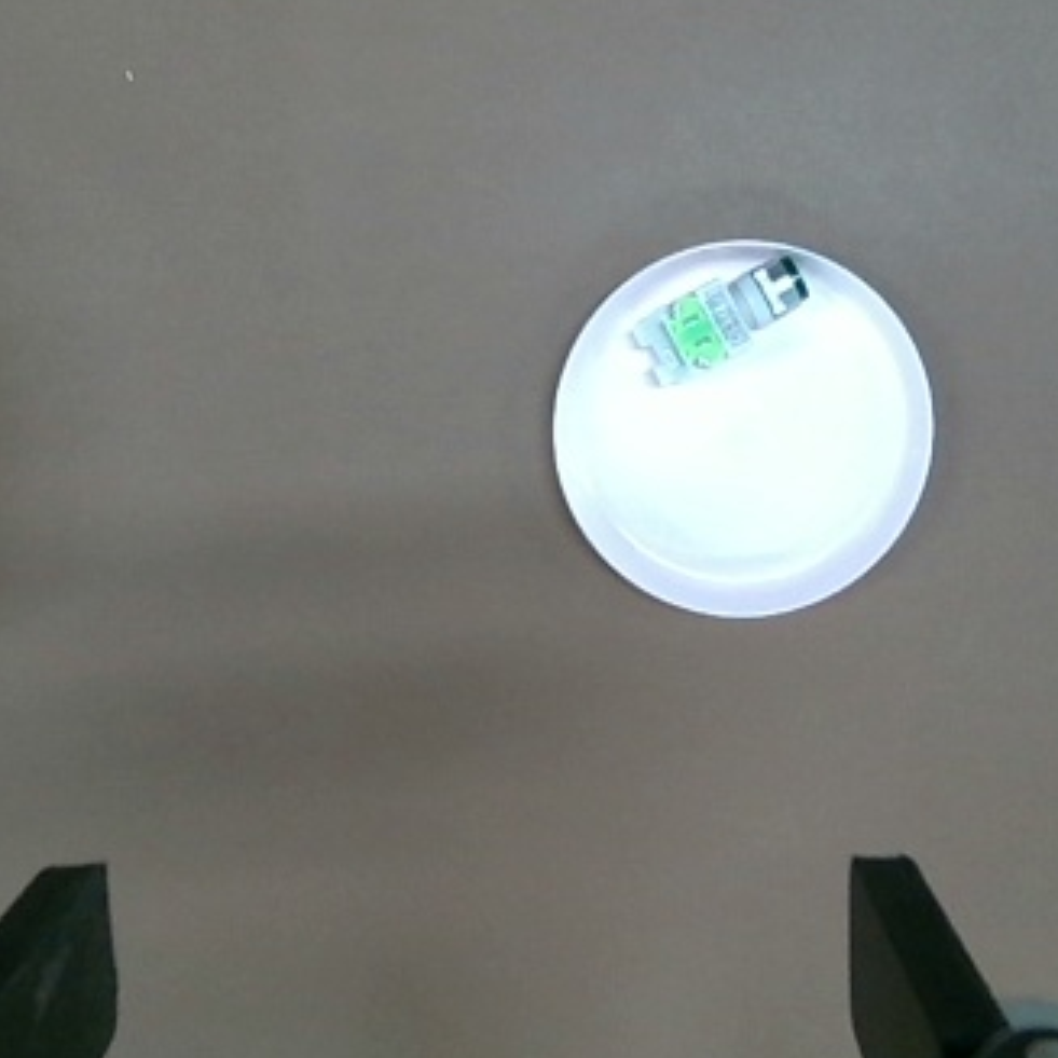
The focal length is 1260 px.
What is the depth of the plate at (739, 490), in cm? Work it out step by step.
Real size ≈ 18.6 cm
Opposite edges: (554, 428), (933, 428)
Apparent size = 933 - 554 = 379 px
Distance = focal length · real size / apparent size = 1260 · 18.6 / 379 = 61.8 cm
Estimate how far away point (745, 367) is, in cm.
62.5
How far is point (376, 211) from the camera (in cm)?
62.7
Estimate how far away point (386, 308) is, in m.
0.632
